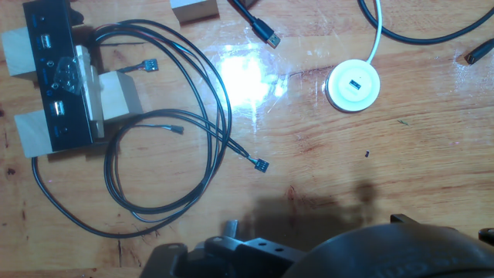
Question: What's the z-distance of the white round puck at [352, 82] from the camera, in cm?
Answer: 40.2 centimetres.

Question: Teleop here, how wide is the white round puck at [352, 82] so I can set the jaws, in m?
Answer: 0.061 metres.

